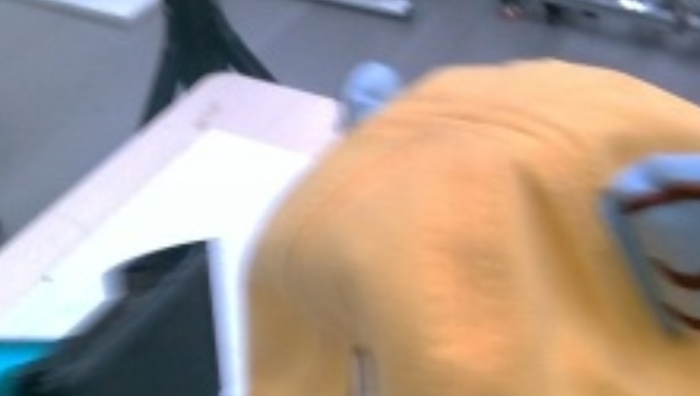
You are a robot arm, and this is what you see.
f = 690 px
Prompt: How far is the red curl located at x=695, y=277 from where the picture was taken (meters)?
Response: Estimated at 0.133 m.

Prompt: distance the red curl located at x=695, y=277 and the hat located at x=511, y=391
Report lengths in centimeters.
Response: Straight line: 4.7 cm.

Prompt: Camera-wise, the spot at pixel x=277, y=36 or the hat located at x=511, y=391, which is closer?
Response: the hat located at x=511, y=391

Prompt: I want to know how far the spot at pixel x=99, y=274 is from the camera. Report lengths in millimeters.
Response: Looks like 505 mm.

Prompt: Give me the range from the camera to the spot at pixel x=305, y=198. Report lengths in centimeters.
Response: Somewhere near 16.5 cm.

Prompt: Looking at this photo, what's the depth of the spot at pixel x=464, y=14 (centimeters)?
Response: It's roughly 213.3 cm from the lens.

